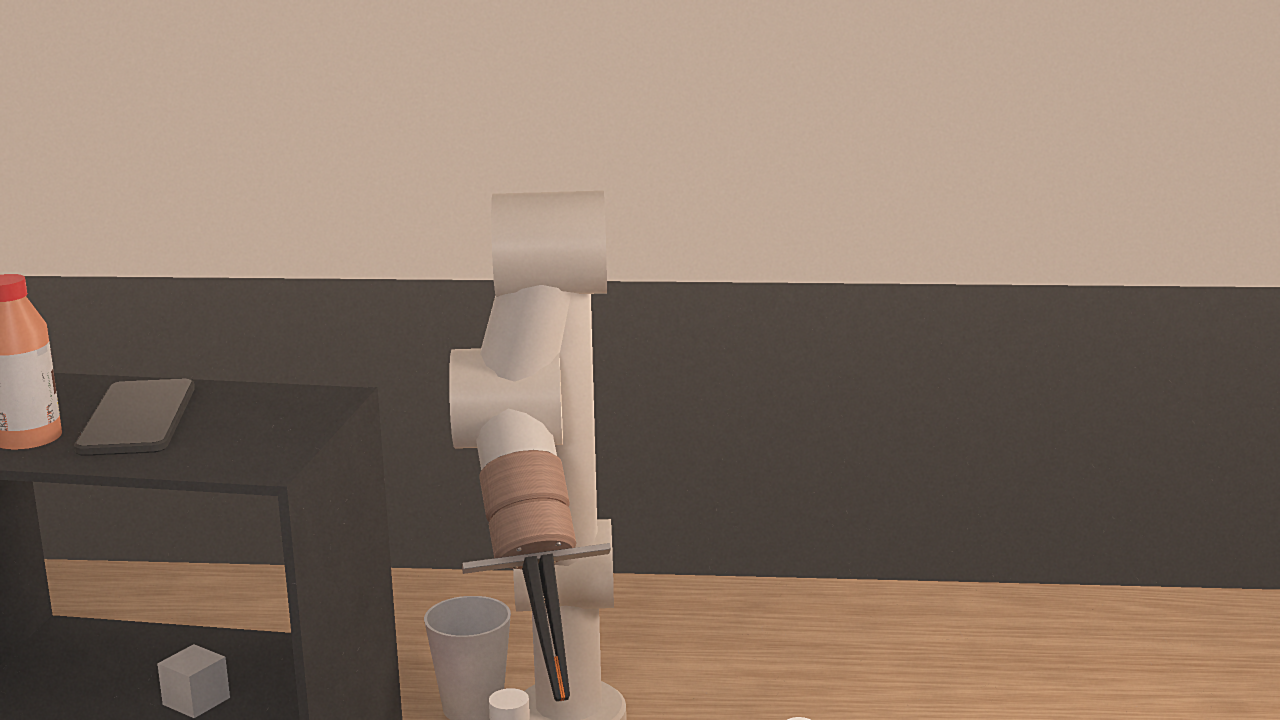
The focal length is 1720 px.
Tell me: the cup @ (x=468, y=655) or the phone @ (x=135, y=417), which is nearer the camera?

phone

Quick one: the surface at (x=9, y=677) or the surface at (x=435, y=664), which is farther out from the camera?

surface at (x=435, y=664)

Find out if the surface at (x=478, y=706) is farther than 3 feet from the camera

yes

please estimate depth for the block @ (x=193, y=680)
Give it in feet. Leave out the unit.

4.5

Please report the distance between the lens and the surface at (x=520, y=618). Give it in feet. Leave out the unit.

6.7

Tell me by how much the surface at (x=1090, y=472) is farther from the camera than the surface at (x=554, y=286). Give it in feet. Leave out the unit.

9.5

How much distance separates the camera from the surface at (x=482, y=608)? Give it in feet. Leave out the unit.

6.1

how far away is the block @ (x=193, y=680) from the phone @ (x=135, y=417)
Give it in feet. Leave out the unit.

0.7

